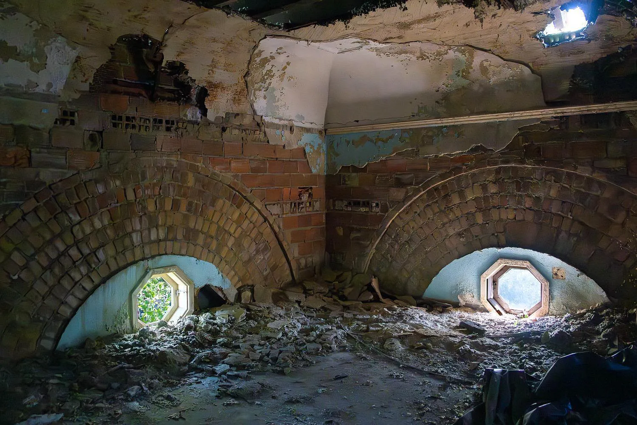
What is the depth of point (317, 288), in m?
5.066
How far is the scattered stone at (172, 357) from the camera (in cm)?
325.4
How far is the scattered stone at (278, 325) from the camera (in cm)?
405.5
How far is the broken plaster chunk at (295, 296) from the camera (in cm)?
482.0
